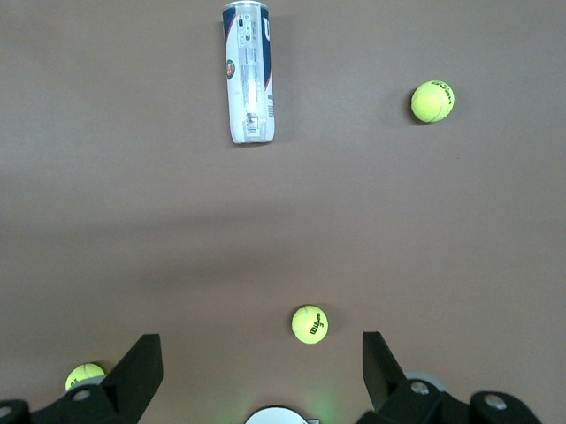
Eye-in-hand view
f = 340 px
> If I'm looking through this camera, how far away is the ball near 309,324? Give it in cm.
62.6cm from the camera.
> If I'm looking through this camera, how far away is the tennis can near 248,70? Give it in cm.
The depth is 53.6cm.
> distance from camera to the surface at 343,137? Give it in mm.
Looks like 616mm.
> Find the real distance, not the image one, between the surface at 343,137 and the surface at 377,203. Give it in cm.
~13.8cm
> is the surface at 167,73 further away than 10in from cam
Yes.
